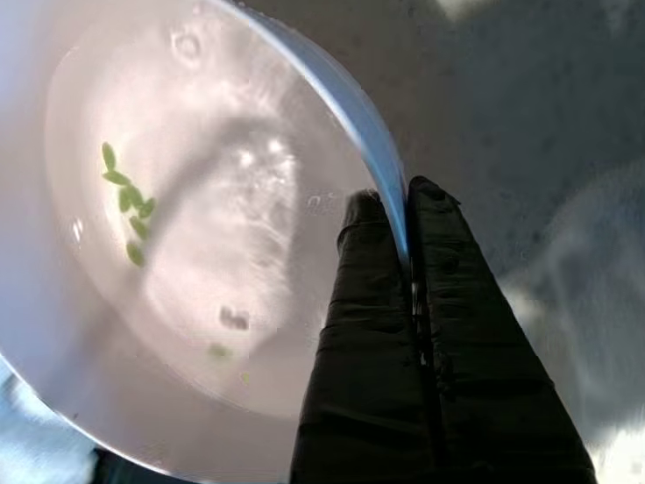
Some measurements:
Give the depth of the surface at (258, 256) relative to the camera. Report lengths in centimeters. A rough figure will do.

Maybe 18 cm.

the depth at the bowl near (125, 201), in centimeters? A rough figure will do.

About 18 cm.

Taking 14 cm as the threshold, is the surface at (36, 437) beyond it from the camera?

Yes

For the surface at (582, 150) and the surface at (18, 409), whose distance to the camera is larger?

Probably the surface at (18, 409).

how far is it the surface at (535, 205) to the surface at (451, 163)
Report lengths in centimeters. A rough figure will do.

My estimate is 3 cm.

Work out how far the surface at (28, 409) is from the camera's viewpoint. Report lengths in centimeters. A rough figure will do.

Maybe 22 cm.

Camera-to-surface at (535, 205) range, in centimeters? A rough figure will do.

Depth: 16 cm.

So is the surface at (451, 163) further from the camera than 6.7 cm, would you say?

Yes

